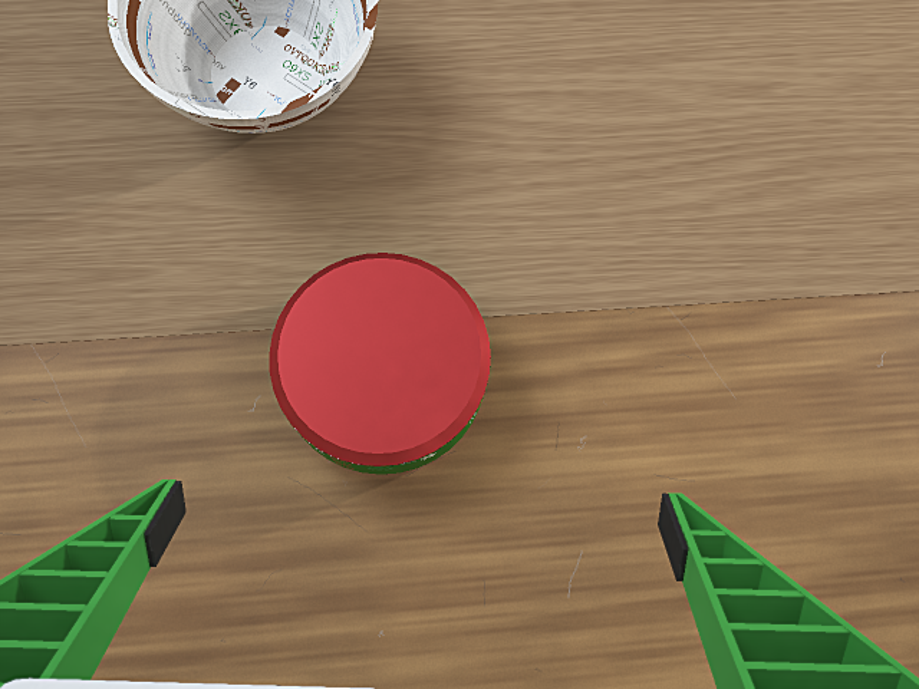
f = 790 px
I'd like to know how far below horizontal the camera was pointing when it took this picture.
74°
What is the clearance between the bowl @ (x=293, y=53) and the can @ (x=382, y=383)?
59 millimetres
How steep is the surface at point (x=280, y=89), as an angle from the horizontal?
0°
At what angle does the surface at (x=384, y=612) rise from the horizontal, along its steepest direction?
0°
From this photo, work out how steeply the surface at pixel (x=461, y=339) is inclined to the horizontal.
0°
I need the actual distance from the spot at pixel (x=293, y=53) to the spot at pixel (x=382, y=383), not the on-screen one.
170 millimetres
